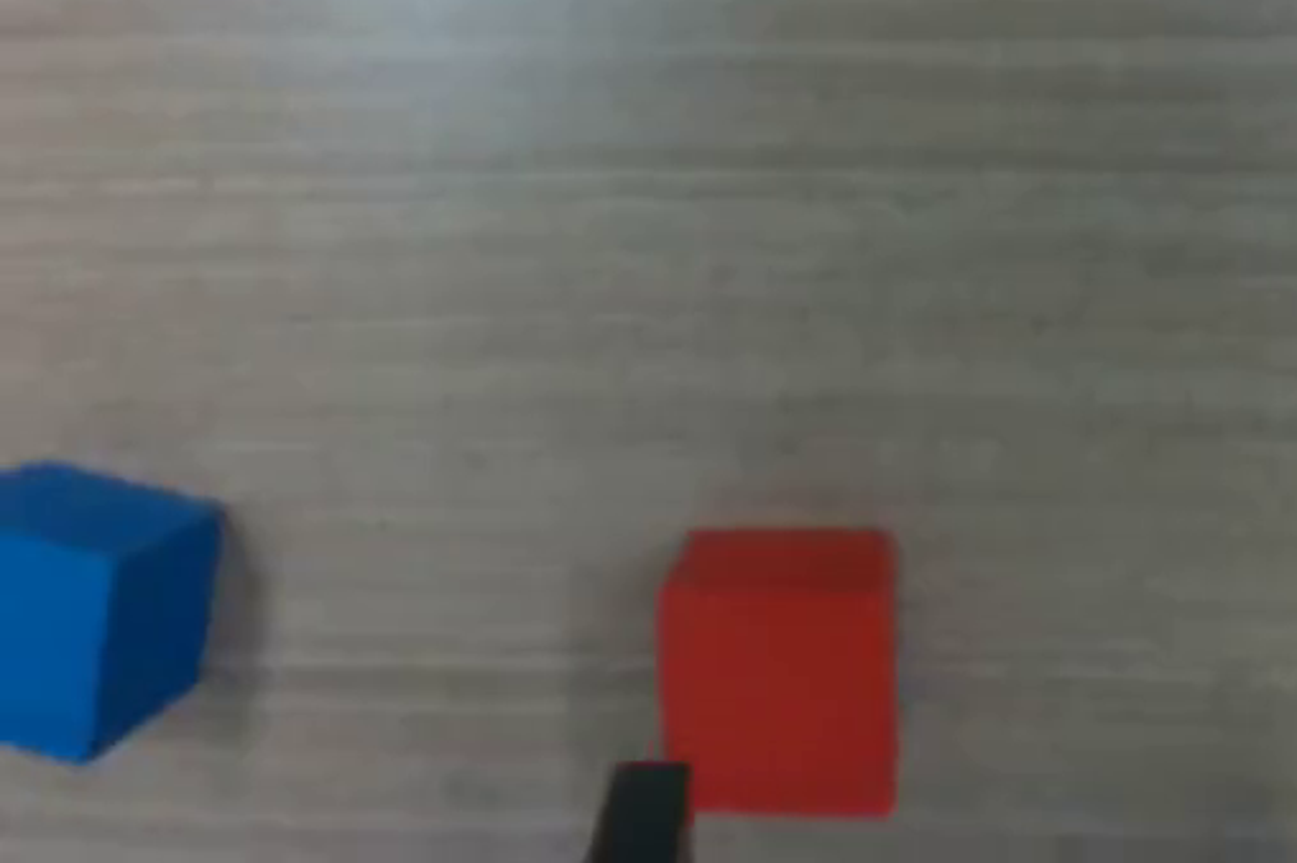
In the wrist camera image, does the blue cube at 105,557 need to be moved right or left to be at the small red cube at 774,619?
right
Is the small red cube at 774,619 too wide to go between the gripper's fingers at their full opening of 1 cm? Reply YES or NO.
YES
